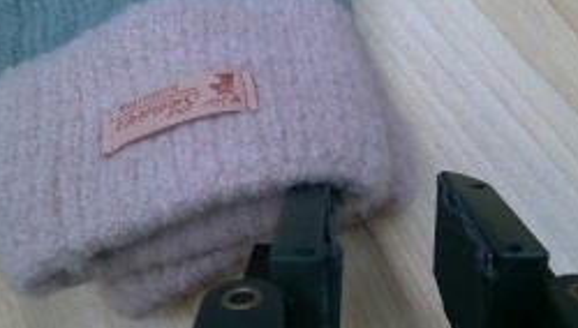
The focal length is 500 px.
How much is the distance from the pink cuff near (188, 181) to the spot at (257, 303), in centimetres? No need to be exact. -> 4 centimetres
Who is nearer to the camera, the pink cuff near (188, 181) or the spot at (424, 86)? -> the pink cuff near (188, 181)
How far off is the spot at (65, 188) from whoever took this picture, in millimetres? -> 109 millimetres
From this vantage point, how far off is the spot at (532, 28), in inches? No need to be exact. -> 6 inches
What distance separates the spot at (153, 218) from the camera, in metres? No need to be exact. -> 0.10 metres
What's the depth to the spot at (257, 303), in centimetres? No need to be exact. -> 7 centimetres
